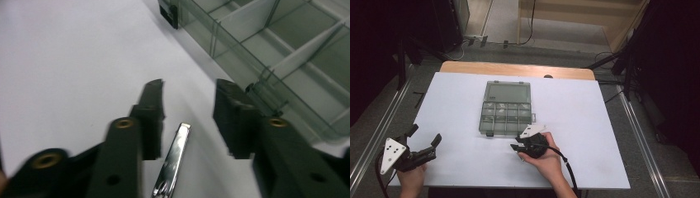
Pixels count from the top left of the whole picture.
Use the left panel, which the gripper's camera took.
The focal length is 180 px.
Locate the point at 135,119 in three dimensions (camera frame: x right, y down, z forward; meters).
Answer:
(-0.016, 0.009, 0.076)

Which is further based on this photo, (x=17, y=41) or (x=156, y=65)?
(x=17, y=41)

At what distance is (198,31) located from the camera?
0.153 m

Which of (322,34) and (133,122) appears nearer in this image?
(133,122)

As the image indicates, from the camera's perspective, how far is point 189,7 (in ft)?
0.464

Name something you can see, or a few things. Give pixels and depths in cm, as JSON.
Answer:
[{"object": "silver nail clipper", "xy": [173, 163], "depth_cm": 12.3}]

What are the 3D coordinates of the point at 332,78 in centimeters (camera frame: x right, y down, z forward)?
(12.4, -1.7, 14.3)

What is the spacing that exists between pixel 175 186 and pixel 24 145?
122 millimetres

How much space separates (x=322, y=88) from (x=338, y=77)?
1.4 centimetres

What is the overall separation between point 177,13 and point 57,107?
0.131 m

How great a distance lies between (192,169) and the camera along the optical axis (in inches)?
4.90

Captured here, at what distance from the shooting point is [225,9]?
185 millimetres

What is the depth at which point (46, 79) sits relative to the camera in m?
0.168

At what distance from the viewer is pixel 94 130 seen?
142mm

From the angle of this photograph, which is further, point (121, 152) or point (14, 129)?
point (14, 129)

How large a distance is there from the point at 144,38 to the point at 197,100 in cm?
8.3

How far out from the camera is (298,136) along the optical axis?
0.216 ft

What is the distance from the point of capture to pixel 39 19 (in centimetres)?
20.7
